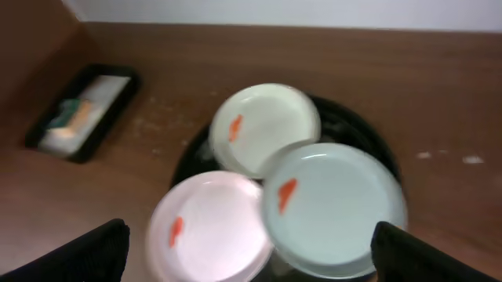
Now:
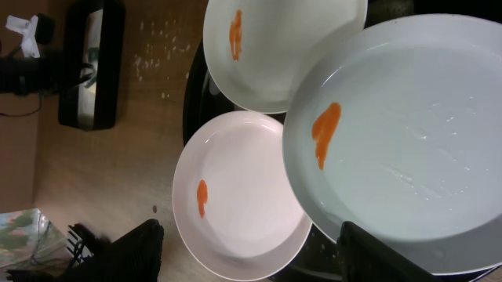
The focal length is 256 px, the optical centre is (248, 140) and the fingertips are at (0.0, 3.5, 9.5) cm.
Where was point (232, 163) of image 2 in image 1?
[209, 208]
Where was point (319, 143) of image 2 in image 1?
[282, 200]
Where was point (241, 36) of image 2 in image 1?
[239, 129]
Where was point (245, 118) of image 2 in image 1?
[229, 177]
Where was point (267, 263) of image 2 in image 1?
out of view
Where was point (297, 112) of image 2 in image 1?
[270, 179]
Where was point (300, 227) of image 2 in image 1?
[254, 262]
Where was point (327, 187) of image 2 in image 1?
[283, 229]
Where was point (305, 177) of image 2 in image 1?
[270, 220]
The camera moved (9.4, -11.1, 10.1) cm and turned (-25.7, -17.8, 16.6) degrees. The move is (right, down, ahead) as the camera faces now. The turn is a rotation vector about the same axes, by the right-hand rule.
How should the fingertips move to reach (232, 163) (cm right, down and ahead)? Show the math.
In image 1: (209, 208)
Lens distortion: small
With the camera's turn undone = (209, 208) rotated by (25.7, 17.8, -16.6) degrees = (293, 88)
Shift in y = 88 - 163 = -75 px
Pixels from centre = 88 - 140 = -52 px
Depth = (focal length * move down - pixels from centre * move ahead) / shift = (256 * (-11.1) - (-52) * 10.1) / (-75) = (-2841.6 - (-525.2)) / (-75) = -2316.4 / (-75) = 30.9 cm
Right of the camera = (x - centre x) * depth / focal length = (232 - 248) * 30.9 / 256 = -1.9 cm
Down from the camera = (y - centre y) * depth / focal length = (163 - 140) * 30.9 / 256 = 2.8 cm
From the fingertips = (right, down, depth) - fingertips = (-1.9, 2.8, 30.9) - (0.0, 3.5, 9.5) = (-1.9, -0.7, 21.4) cm
Would closing now pinch that exact spot? no
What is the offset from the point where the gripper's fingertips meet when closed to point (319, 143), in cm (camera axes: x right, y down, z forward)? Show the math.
In image 1: (282, 200)
Lens distortion: small
With the camera's turn undone = (282, 200) rotated by (25.7, 17.8, -16.6) degrees = (370, 57)
Shift in y = 57 - 143 = -86 px
Pixels from centre = 57 - 140 = -83 px
Depth = (focal length * move down - pixels from centre * move ahead) / shift = (256 * (-11.1) - (-83) * 10.1) / (-86) = (-2841.6 - (-838.3)) / (-86) = -2003.3 / (-86) = 23.3 cm
Right of the camera = (x - centre x) * depth / focal length = (319 - 248) * 23.3 / 256 = 6.5 cm
Down from the camera = (y - centre y) * depth / focal length = (143 - 140) * 23.3 / 256 = 0.3 cm
From the fingertips = (right, down, depth) - fingertips = (6.5, 0.3, 23.3) - (0.0, 3.5, 9.5) = (6.5, -3.2, 13.8) cm
Would closing now pinch that exact spot? no
